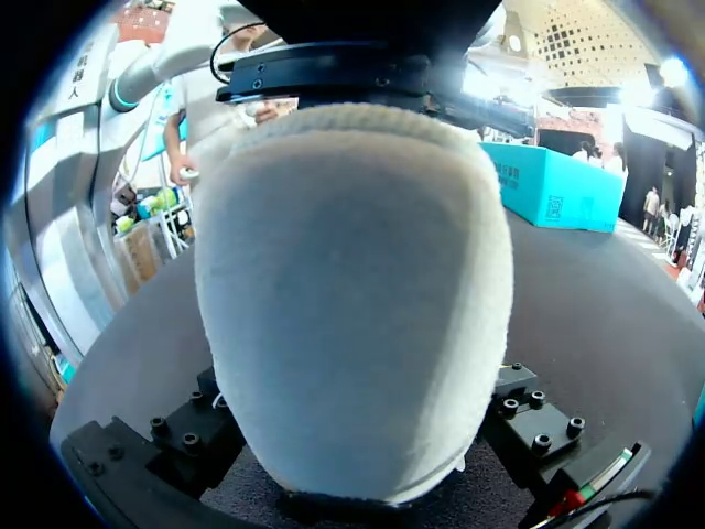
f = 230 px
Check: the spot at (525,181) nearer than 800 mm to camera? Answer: Yep.
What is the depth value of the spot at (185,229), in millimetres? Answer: 1601 mm.
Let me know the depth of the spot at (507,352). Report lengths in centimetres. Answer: 13.1 cm.
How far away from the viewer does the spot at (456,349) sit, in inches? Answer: 1.6 in.
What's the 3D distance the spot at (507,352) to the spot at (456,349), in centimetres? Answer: 12.6 cm.
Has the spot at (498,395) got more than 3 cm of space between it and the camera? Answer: Yep.
